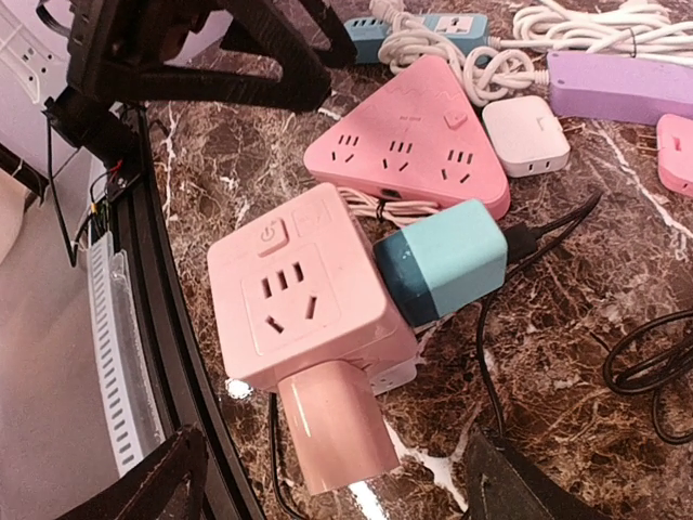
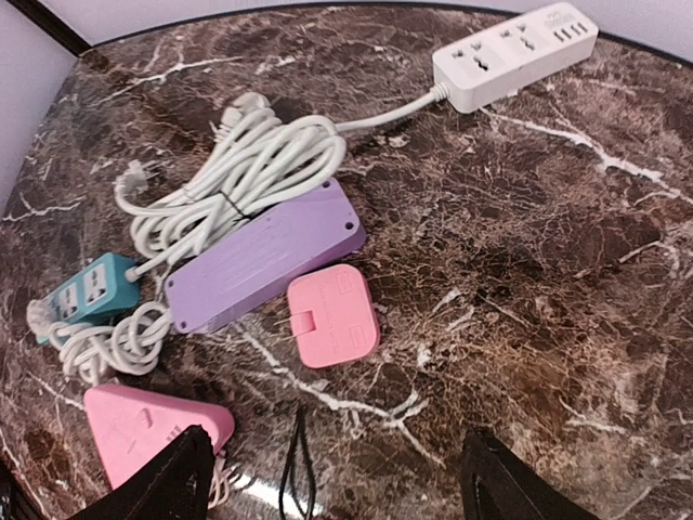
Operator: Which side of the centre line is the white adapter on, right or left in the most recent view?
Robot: Right.
